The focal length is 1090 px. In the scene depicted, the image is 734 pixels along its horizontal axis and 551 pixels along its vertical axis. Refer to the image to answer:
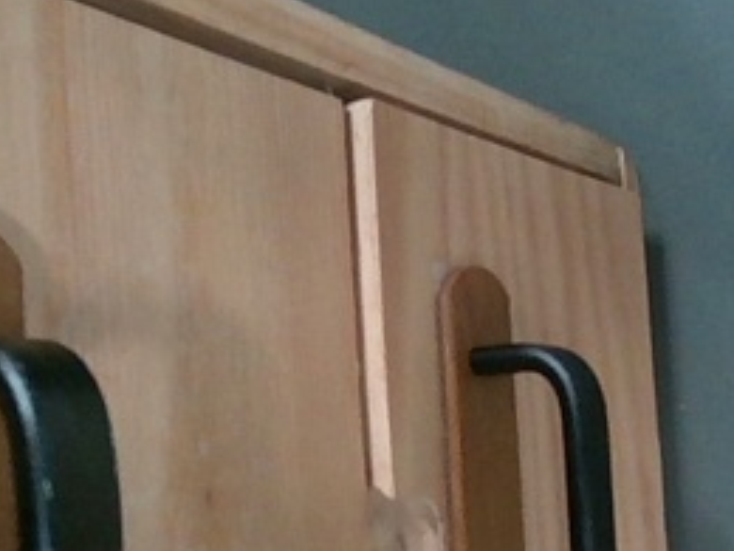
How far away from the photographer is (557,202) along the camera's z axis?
0.329 meters

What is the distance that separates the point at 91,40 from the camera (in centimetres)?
20.9

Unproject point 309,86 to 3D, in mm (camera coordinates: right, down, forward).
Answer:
(-13, -42, 258)

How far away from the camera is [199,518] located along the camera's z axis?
20.5 cm

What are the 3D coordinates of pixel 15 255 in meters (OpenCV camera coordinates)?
(-0.058, -0.003, 0.187)

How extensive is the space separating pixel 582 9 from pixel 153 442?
271mm

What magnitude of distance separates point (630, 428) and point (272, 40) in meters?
0.176

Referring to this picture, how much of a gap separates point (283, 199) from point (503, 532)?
0.102 meters

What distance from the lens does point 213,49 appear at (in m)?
0.236

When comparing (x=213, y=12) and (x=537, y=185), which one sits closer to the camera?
(x=213, y=12)

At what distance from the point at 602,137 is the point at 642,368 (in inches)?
3.12

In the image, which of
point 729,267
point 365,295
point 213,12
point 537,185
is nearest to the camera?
point 213,12

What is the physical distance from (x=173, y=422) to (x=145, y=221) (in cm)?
3.8

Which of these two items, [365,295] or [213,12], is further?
[365,295]

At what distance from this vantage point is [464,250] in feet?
0.936

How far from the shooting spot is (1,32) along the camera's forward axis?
7.64 inches

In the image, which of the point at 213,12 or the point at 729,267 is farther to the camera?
the point at 729,267

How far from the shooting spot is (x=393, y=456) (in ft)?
0.817

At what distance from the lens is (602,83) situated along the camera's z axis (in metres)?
0.401

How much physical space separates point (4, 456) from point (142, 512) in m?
0.033

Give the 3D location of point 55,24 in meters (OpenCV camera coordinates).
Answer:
(-0.055, -0.044, 0.203)

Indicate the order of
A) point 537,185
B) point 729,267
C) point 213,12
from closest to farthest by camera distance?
point 213,12, point 537,185, point 729,267

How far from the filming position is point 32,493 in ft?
0.481
